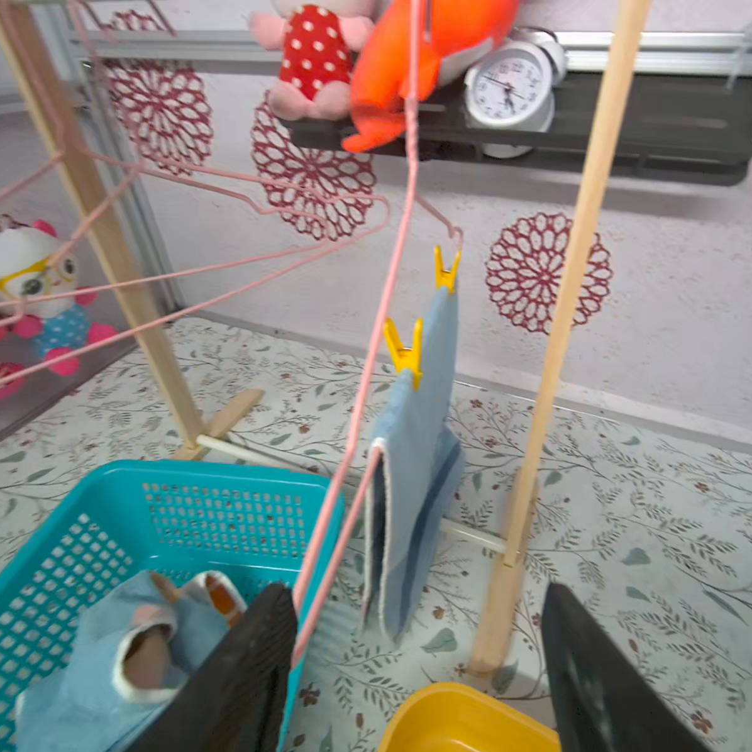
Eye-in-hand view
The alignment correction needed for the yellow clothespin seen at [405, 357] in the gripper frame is 0.9 centimeters left and 3.7 centimeters down.
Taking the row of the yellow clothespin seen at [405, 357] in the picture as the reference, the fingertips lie below it.
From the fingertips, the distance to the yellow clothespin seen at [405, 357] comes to 21.0 centimeters.
